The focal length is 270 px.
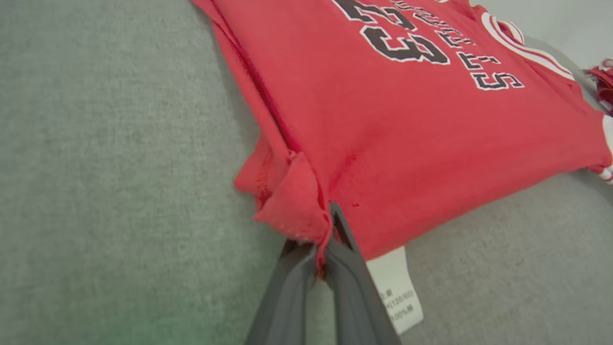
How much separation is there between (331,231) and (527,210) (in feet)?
0.468

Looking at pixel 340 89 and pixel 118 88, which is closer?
pixel 118 88

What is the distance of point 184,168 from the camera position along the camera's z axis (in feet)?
0.344

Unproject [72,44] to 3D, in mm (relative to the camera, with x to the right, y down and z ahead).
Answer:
(-110, -60, 123)

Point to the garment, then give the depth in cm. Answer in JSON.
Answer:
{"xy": [401, 118], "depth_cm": 14.2}

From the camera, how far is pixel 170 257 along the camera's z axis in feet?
0.289

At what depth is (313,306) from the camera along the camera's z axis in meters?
0.092

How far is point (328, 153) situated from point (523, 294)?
4.64 inches

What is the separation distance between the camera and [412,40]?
7.83 inches

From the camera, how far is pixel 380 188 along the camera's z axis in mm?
117

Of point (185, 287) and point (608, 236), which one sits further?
point (608, 236)

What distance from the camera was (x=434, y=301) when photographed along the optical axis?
108 millimetres

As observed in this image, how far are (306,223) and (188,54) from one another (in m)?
0.113

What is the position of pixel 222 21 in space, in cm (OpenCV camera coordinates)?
(-4.7, -8.3, 14.7)

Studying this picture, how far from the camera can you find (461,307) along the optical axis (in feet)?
0.365

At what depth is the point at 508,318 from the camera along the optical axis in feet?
0.384
